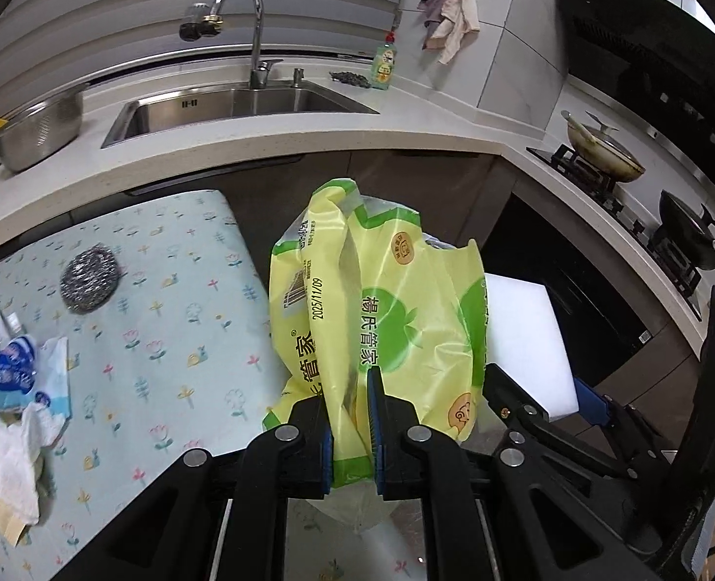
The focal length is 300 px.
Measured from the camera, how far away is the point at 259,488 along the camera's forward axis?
0.178 feet

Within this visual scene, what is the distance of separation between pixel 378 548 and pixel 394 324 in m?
0.16

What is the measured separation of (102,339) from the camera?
204 millimetres

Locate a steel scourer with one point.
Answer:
(89,285)

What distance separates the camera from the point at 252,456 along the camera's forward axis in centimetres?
6.5

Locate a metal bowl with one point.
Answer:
[40, 133]

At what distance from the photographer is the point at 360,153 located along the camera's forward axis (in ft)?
1.76

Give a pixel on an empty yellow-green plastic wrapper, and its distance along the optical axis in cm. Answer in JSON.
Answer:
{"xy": [391, 321], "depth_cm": 13.3}

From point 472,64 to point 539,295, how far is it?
89.8 cm

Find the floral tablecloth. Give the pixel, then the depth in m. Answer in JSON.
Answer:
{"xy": [165, 321], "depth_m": 0.235}

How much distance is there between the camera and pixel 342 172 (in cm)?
55.0

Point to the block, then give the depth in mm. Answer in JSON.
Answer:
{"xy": [523, 341], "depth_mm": 164}

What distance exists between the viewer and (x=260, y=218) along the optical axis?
52.3cm

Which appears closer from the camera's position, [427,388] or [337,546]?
[427,388]

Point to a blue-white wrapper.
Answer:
[9, 370]

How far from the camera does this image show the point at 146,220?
0.32 metres

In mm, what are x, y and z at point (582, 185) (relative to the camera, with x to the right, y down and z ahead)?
(691, -325, 697)

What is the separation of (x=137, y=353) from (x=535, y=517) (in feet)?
0.93

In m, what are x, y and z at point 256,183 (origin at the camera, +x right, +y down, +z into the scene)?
(-0.169, -0.181, 0.465)

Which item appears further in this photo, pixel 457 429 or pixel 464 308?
pixel 464 308

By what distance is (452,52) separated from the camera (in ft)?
2.24

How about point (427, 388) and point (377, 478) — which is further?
point (427, 388)

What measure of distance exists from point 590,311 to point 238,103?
3.833 feet
